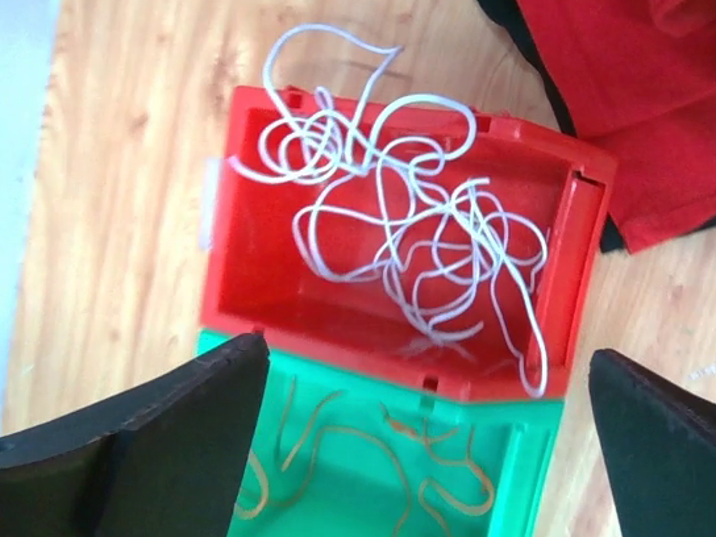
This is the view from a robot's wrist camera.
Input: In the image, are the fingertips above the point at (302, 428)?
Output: Yes.
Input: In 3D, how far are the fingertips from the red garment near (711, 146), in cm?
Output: Close to 19.7 centimeters.
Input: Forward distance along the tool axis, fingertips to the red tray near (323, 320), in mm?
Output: Roughly 94 millimeters.
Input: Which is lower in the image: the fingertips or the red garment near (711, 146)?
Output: In the image, the fingertips appear lower than the red garment near (711, 146).
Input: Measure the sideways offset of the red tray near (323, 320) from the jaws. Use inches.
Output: Approximately 2.2 inches left.
